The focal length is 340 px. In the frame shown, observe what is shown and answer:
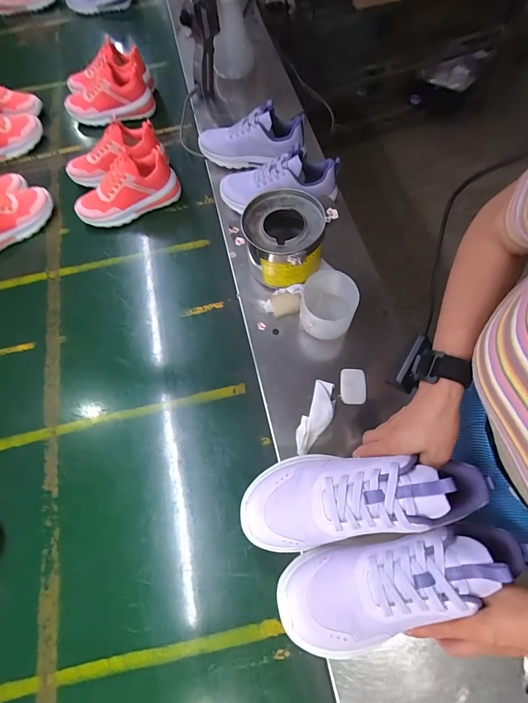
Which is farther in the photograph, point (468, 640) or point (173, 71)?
point (173, 71)

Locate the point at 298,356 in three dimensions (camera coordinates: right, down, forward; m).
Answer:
(0.062, 0.010, 0.614)

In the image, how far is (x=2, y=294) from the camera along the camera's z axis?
71.1 centimetres

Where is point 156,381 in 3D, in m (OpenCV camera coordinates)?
(-0.197, 0.055, 0.623)

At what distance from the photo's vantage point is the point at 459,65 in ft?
4.851

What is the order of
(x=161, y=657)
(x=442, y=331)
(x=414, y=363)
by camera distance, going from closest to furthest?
(x=442, y=331), (x=414, y=363), (x=161, y=657)

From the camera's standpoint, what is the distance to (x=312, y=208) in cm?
58.4

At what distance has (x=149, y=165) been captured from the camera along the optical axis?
74.1 cm

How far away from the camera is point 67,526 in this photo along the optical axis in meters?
0.532

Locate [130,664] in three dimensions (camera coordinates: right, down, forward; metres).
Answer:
(-0.182, 0.427, 0.461)

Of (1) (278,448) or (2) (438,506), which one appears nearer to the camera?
(2) (438,506)

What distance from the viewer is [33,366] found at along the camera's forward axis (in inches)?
25.50

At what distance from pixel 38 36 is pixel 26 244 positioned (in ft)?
2.898

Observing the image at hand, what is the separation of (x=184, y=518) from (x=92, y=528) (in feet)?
0.477

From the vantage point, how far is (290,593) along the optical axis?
1.128ft

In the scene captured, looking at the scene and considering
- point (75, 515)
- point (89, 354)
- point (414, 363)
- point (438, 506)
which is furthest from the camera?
point (89, 354)

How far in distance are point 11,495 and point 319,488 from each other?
532mm

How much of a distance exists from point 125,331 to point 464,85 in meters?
1.895

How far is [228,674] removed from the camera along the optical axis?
0.456 metres

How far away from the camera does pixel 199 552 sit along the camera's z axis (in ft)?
1.679

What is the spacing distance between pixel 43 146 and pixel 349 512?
1105 mm

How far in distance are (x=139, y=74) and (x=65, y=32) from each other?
502mm
